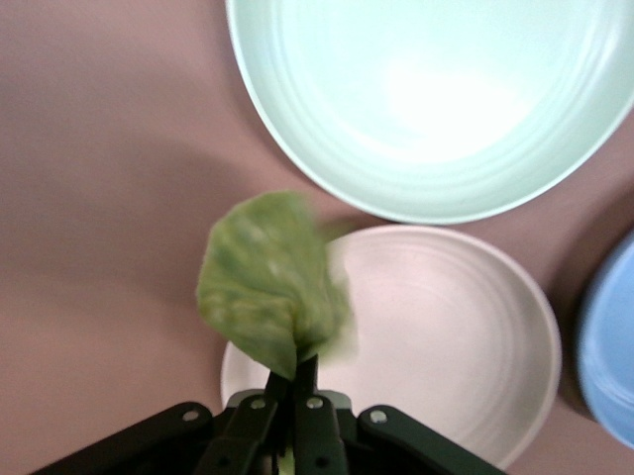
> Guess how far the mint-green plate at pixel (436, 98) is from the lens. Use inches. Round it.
8 in.
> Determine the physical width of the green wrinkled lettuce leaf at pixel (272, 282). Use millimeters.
61 mm.
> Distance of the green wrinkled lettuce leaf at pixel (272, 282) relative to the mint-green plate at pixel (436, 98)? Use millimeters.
130 mm.
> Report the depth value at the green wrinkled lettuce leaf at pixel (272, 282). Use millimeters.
142 mm.
